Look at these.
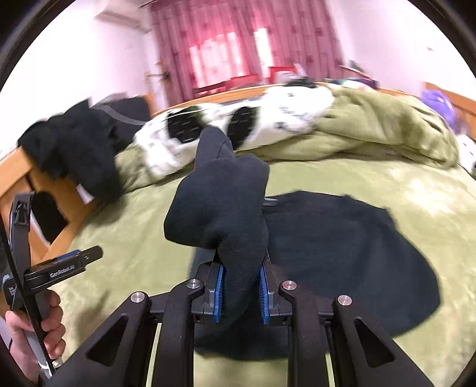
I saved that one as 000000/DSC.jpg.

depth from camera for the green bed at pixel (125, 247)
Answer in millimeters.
374mm

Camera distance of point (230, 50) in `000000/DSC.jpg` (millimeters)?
1646mm

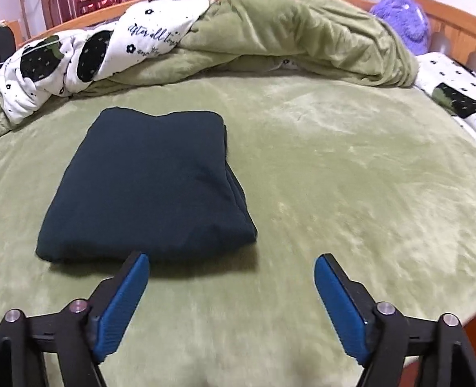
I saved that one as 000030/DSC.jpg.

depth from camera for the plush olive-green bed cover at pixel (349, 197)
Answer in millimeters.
337mm

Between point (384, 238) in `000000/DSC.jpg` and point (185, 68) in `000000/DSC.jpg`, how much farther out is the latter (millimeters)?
1530mm

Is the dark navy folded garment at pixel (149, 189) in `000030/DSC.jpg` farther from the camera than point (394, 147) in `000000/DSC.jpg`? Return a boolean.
false

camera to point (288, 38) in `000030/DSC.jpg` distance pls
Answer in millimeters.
569mm

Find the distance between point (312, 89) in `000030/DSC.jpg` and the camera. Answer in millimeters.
594mm

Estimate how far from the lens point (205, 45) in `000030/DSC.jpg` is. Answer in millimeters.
585mm

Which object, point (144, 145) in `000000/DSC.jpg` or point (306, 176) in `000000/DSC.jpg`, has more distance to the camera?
point (144, 145) in `000000/DSC.jpg`

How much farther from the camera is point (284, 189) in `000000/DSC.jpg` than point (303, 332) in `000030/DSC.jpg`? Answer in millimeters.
238mm

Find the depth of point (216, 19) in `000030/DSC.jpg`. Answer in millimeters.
569mm

